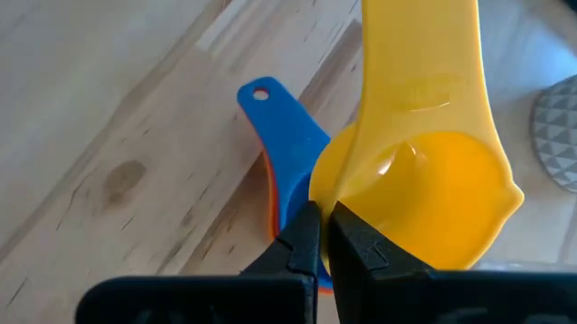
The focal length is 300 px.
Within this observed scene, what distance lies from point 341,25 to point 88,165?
0.227m

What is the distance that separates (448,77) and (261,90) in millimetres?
118

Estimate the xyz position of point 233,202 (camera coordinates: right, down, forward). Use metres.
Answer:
(-0.040, 0.030, 0.215)

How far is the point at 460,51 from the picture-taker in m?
0.084

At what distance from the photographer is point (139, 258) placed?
0.636ft

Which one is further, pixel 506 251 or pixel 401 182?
pixel 506 251

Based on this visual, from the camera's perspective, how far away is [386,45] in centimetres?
8.5

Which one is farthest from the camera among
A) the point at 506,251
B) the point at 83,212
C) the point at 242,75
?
the point at 506,251

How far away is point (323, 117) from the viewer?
0.802ft

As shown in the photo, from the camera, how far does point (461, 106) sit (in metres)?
0.088

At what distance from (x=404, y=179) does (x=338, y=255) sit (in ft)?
0.196

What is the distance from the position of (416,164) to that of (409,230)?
0.028 meters

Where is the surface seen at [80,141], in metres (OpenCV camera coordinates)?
(-0.136, -0.013, 0.194)

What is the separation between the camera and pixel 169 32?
0.719ft

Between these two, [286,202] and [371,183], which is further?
[286,202]

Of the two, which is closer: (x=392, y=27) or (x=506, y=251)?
(x=392, y=27)

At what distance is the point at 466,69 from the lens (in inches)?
3.36

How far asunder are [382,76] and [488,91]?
285mm

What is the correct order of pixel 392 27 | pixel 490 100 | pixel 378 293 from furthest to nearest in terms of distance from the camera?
pixel 490 100, pixel 392 27, pixel 378 293

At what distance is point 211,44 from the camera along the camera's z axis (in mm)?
227

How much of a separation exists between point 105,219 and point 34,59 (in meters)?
0.114

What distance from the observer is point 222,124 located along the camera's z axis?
22.1cm

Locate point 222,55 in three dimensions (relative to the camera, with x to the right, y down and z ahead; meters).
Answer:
(-0.051, -0.082, 0.228)
